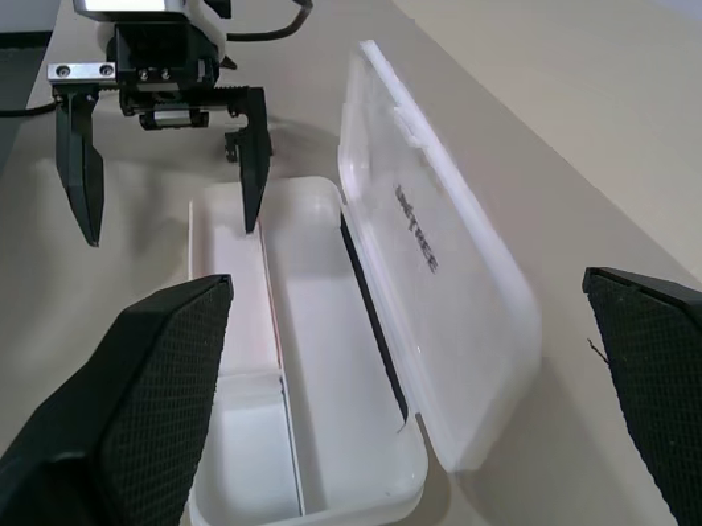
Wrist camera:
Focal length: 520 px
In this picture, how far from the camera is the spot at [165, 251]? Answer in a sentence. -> The spot at [165, 251] has a depth from the camera of 28.5 cm.
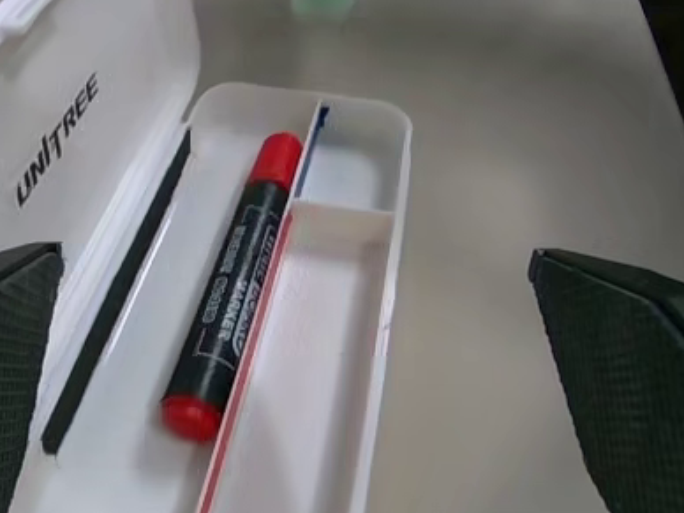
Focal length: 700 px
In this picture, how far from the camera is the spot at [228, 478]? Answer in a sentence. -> The spot at [228, 478] has a depth from the camera of 17.9 cm.
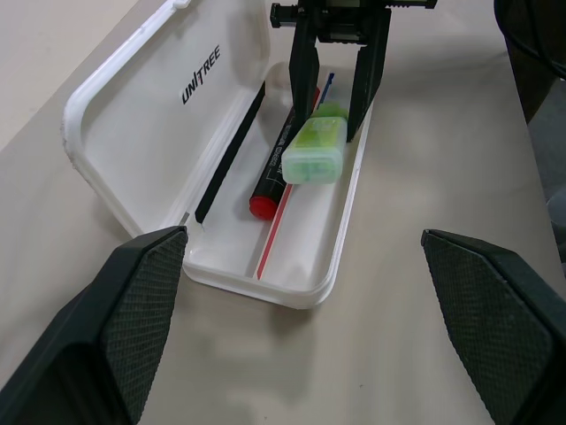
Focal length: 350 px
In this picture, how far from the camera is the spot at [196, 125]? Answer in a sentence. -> The spot at [196, 125] has a depth from the camera of 20.5 cm.
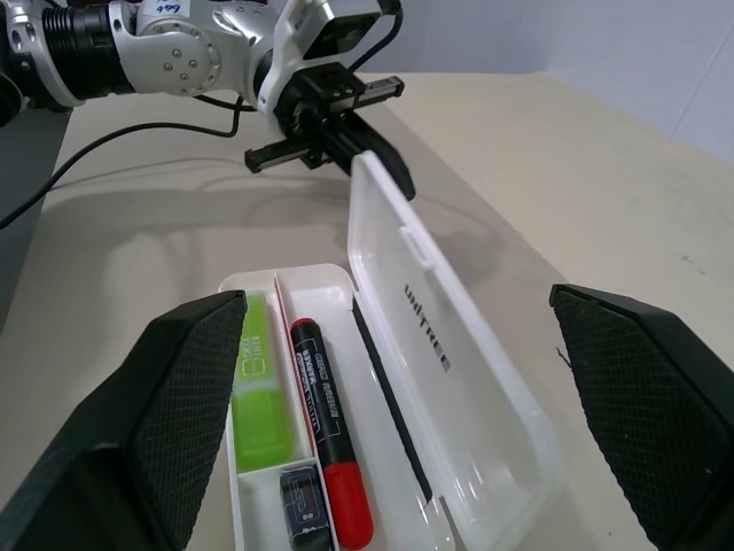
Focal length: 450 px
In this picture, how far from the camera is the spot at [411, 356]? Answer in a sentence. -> The spot at [411, 356] has a depth from the camera of 23.2 cm.
